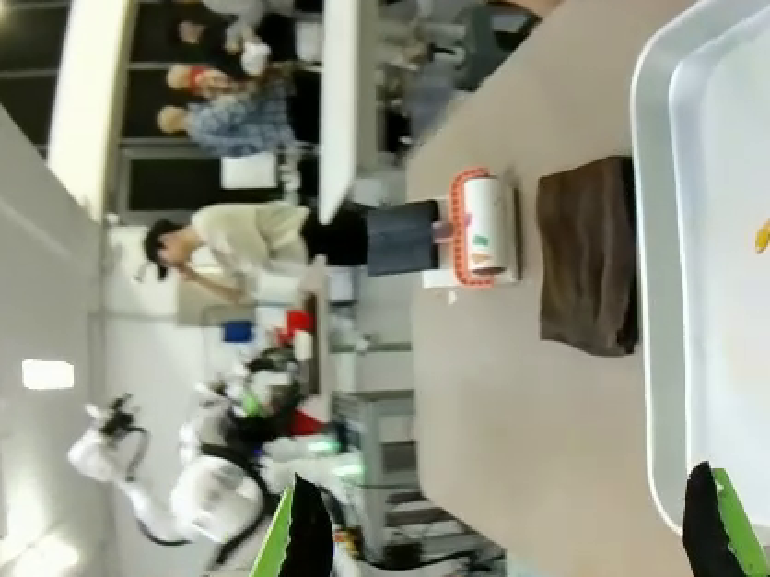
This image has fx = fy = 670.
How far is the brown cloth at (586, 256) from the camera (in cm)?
59.9
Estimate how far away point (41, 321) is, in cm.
387.7
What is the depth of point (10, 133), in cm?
323.4
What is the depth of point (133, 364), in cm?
498.5
